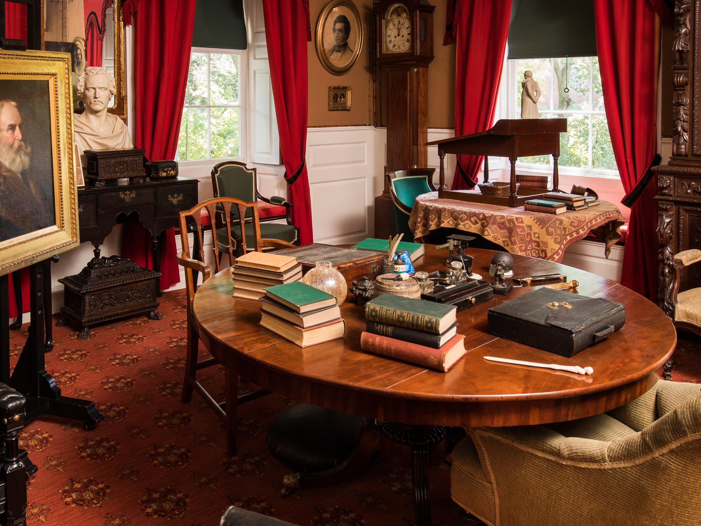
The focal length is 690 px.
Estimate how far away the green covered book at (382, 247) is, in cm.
291.4
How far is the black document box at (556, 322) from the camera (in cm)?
193.9
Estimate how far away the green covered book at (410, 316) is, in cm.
184.3
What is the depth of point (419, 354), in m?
1.81
